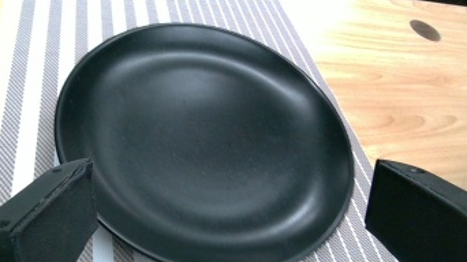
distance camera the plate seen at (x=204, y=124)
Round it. 9 inches
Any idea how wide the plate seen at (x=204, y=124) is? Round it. 8 inches
